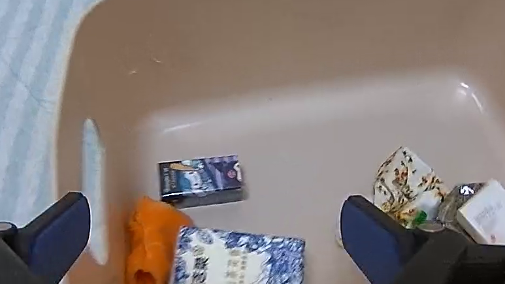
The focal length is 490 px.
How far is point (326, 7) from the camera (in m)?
0.299
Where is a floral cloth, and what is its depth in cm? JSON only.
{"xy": [406, 181], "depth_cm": 28.6}
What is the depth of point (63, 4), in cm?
41.4
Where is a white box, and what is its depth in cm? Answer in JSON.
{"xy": [494, 211], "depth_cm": 23.6}
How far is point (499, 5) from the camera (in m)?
0.296
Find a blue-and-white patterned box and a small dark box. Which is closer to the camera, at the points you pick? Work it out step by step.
Blue-and-white patterned box: at (240, 276), depth ≈ 21.8 cm
Small dark box: at (200, 181), depth ≈ 28.8 cm
Compare the depths: 21.8 < 28.8
Answer: blue-and-white patterned box
